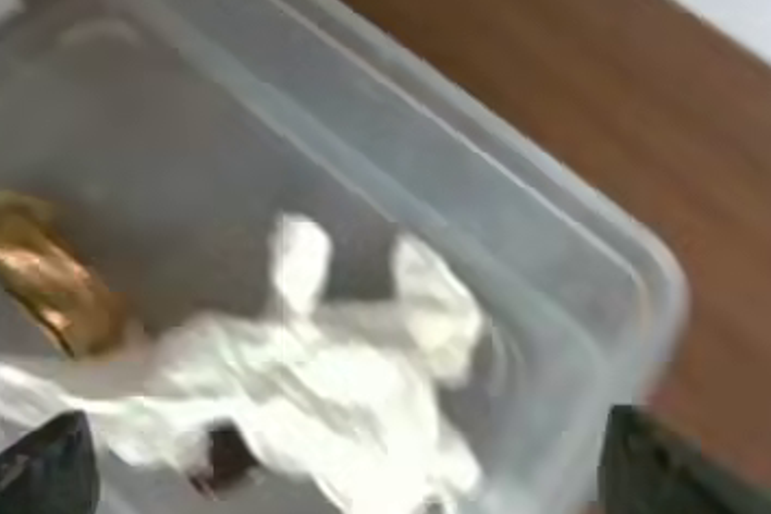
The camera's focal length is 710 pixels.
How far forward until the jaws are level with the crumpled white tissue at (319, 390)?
About 0.137 m along the axis.

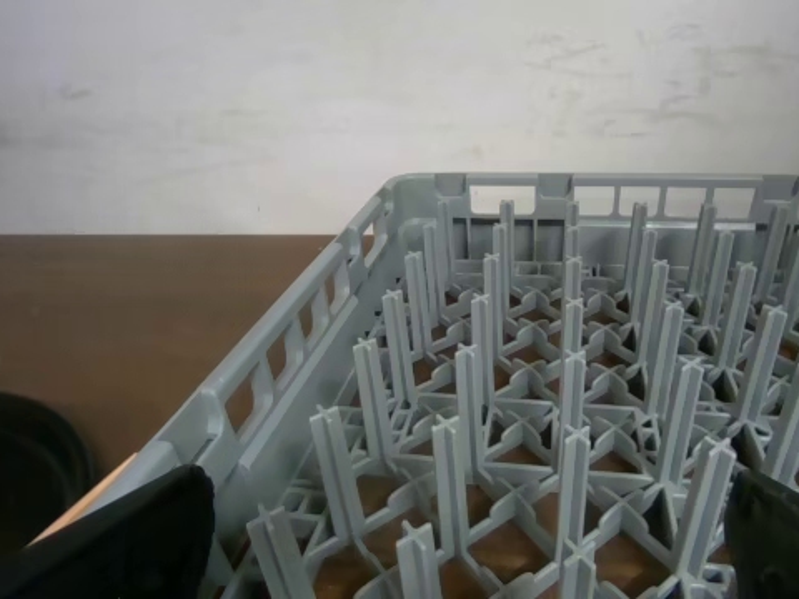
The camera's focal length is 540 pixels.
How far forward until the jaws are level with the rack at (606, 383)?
About 0.227 m along the axis.

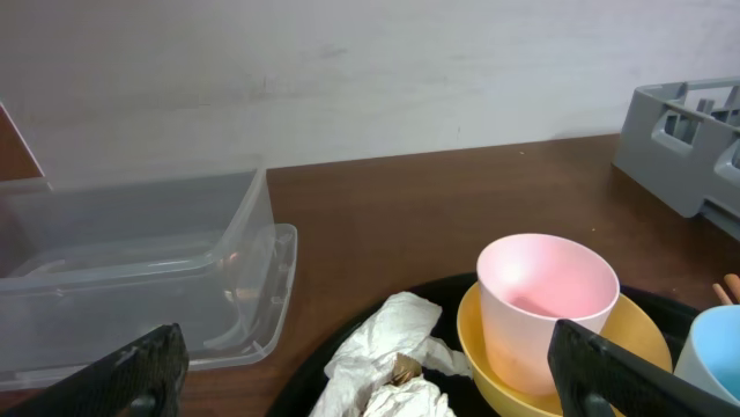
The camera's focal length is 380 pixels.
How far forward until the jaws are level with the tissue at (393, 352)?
About 0.124 m along the axis.

